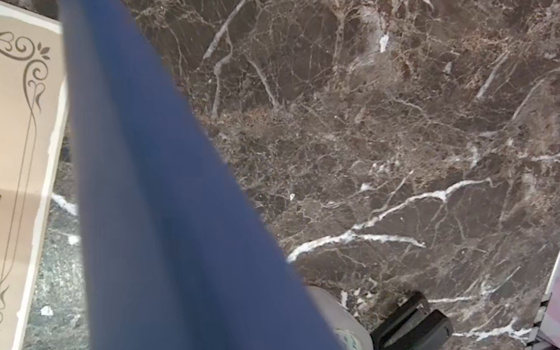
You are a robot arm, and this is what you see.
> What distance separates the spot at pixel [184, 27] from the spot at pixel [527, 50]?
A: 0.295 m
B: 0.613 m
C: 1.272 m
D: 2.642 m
A: 0.295 m
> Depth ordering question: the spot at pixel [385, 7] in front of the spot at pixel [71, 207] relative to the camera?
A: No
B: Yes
A: No
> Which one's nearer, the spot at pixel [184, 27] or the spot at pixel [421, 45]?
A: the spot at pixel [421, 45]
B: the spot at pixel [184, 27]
B: the spot at pixel [184, 27]
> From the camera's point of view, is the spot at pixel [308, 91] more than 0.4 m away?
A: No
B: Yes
A: No
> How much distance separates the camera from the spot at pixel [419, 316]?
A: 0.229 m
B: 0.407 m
B: 0.407 m
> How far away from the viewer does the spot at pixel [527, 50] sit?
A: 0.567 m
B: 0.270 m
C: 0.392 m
C: 0.392 m
